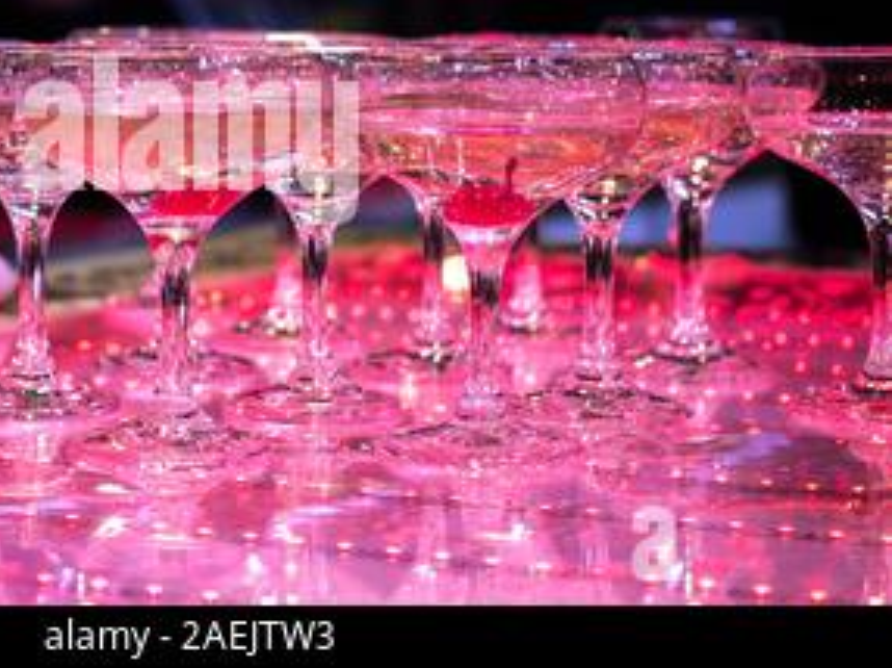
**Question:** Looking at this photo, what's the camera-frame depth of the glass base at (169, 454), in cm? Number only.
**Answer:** 100.4

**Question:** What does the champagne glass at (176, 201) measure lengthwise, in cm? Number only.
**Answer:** 14.3

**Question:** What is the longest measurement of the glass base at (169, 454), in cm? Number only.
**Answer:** 6.1

